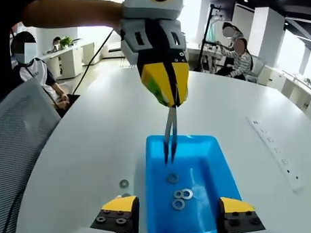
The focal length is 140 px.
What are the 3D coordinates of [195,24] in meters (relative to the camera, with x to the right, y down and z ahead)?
(0.942, -2.576, 3.235)

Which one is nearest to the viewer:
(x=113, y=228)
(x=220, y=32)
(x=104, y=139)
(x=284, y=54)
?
(x=113, y=228)

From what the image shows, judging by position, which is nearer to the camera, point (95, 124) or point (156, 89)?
point (156, 89)

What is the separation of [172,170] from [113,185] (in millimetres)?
106

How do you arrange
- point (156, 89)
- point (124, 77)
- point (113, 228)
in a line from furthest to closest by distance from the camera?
1. point (124, 77)
2. point (156, 89)
3. point (113, 228)

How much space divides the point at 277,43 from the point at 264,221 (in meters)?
4.71

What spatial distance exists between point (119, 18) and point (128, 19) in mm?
27

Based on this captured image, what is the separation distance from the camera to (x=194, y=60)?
2.50m

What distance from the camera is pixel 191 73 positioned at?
2.407 ft

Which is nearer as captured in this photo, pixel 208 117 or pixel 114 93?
pixel 208 117

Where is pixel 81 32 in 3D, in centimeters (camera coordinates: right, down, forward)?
(-242.8, -268.6, 350.5)

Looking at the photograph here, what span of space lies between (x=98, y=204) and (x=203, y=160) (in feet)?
0.67

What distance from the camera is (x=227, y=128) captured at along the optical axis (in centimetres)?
34.8

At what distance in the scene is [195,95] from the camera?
0.50m

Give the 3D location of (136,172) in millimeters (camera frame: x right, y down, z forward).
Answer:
(-36, 95, 234)

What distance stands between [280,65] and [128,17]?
16.438 ft

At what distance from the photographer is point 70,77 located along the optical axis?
2988mm

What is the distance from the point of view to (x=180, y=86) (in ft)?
0.47

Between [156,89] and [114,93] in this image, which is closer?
[156,89]

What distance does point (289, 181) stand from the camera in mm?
192

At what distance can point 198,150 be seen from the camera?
9.86 inches

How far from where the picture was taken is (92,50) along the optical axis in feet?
11.62

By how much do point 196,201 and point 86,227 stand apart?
17.5 cm
